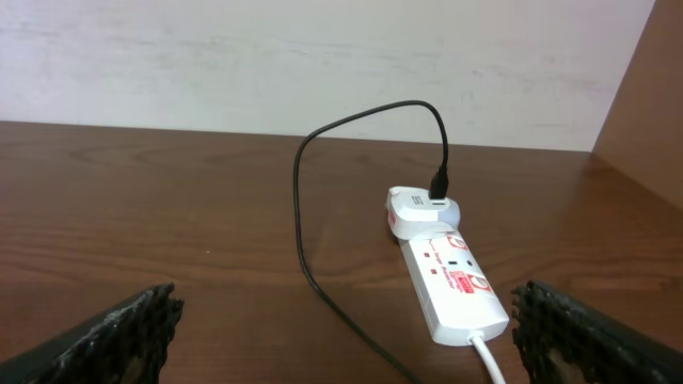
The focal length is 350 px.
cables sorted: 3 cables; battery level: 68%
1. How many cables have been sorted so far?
3 cables
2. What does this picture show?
It shows a white power strip on a brown wooden surface, with an adapter and a black cable plugged in, seen between two dark gripper fingers.
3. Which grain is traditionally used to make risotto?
Short-grain rice, such as arborio
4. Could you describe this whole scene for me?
A white power strip with red markings lies on a dark brown wooden surface, with a white plug-in adapter at its far end. A black cable rises from the adapter and loops down toward the bottom of the view, while a white cord leaves the near end of the strip. Behind the surface is a pale wall, and dark gripper fingers show at the lower corners.
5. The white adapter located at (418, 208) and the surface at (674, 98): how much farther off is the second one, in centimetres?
16.9 centimeters
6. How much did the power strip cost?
The photo gives no way to tell what it cost.
